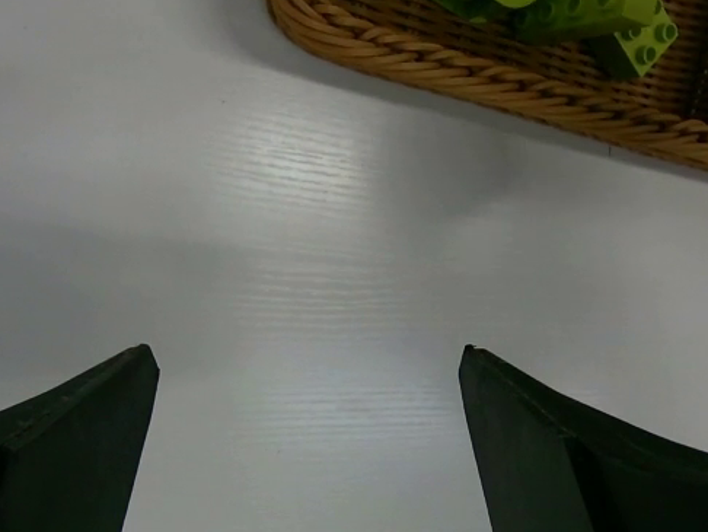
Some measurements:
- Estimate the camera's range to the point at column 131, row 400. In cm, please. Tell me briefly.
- Somewhere near 13.0 centimeters.
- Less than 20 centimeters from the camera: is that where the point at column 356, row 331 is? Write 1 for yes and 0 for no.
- 0
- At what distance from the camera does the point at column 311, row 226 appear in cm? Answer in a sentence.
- It's about 29.1 centimeters away.
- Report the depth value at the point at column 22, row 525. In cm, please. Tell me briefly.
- About 8.3 centimeters from the camera.
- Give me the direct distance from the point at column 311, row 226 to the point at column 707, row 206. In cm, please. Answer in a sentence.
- It comes to 26.4 centimeters.
